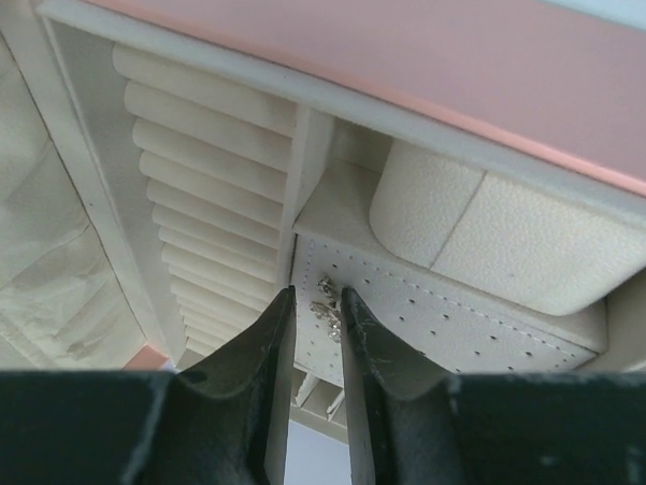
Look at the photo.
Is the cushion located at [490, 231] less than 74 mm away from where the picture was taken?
No.

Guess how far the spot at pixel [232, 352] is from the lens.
90 mm.

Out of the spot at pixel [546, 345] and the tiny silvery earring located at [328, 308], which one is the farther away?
The tiny silvery earring located at [328, 308].

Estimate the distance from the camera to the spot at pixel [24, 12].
99 mm.

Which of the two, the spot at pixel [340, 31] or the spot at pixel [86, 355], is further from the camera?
The spot at pixel [86, 355].

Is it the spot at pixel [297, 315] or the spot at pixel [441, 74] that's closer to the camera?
The spot at pixel [441, 74].

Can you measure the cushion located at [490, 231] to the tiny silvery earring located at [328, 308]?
77 mm.

